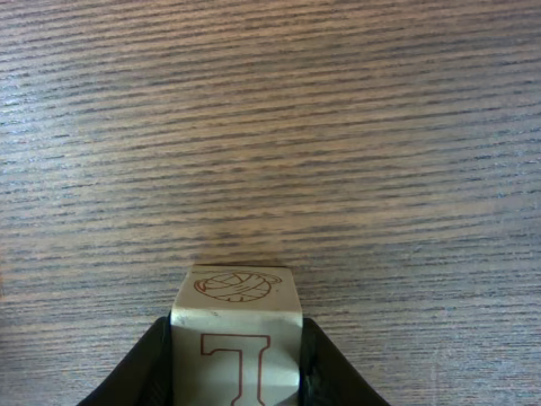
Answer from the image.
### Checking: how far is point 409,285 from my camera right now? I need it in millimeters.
The distance from the camera to point 409,285 is 115 millimeters.

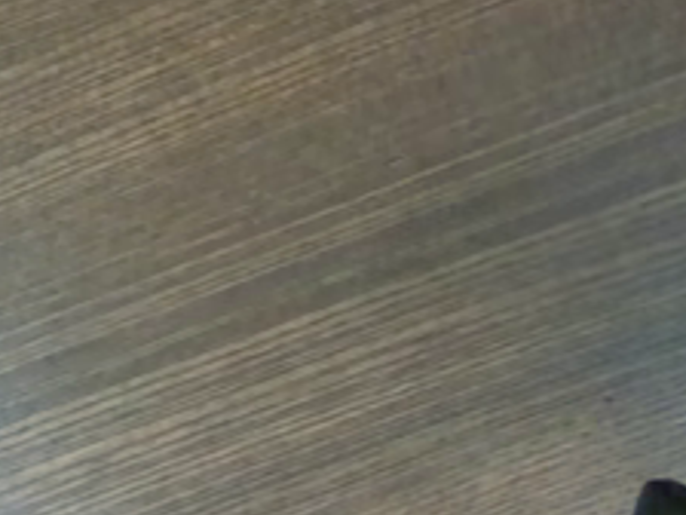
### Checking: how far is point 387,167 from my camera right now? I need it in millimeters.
The distance from the camera to point 387,167 is 279 millimeters.

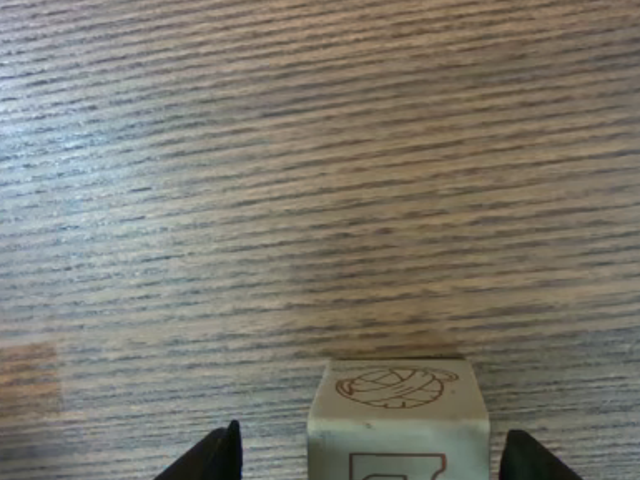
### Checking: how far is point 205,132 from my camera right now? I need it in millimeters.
The distance from the camera to point 205,132 is 114 millimeters.

